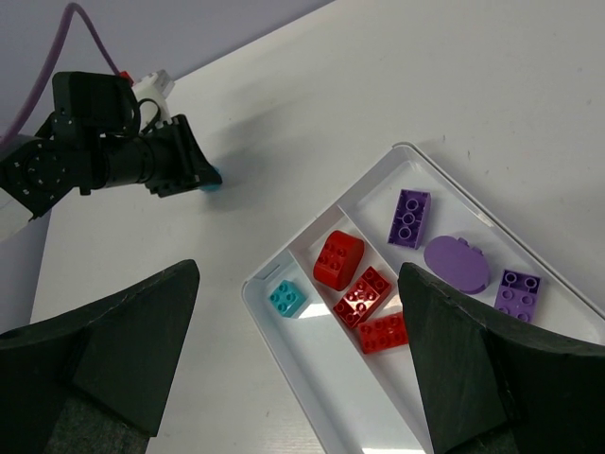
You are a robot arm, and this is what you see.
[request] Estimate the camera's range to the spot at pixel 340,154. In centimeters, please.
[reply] 48.9cm or so.
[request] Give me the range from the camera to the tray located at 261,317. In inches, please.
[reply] It's about 17.5in away.
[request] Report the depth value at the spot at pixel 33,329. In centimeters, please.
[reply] Around 8.0cm.
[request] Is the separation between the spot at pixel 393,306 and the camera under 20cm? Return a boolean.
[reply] False
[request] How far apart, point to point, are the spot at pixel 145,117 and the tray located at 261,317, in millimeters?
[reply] Approximately 287mm.
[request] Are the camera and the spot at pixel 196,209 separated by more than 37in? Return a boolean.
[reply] False
